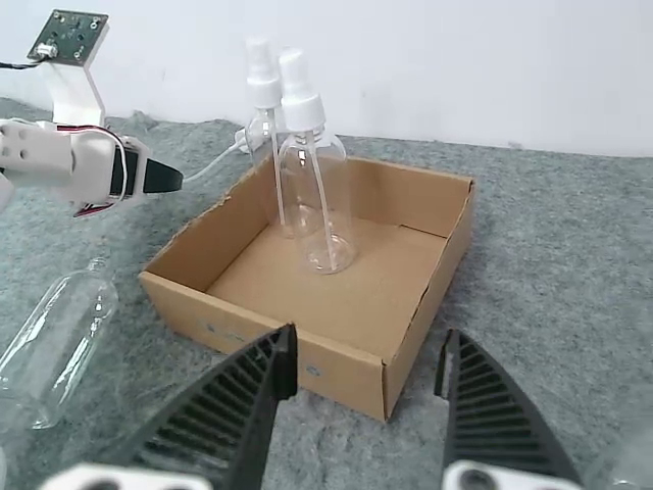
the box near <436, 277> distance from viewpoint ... 326 mm
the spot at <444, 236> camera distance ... 426 mm
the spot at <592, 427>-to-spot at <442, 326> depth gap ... 73 mm
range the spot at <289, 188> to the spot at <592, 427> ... 268 mm
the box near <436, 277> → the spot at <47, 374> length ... 303 mm
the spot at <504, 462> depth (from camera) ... 80 mm
